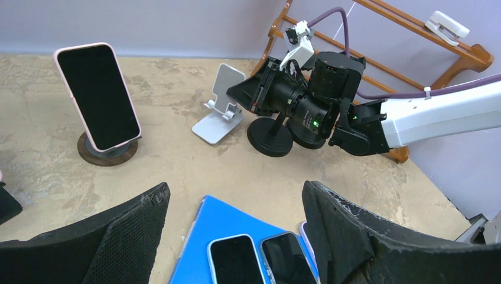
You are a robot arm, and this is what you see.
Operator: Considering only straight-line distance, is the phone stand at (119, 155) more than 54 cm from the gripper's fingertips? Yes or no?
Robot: no
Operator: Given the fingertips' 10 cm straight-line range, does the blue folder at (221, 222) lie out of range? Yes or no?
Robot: yes
